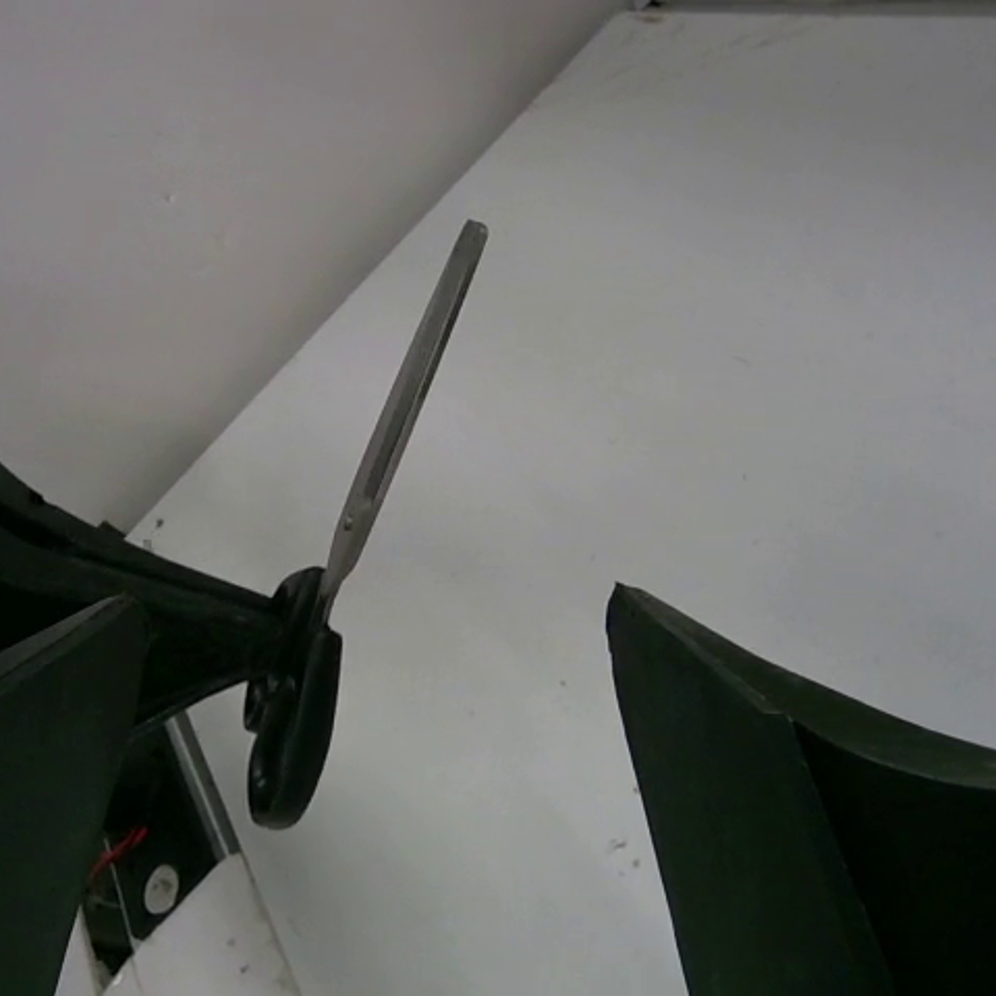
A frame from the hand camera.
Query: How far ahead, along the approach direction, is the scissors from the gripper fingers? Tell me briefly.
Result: The scissors is 0.9 cm ahead.
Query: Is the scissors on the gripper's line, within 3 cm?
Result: no
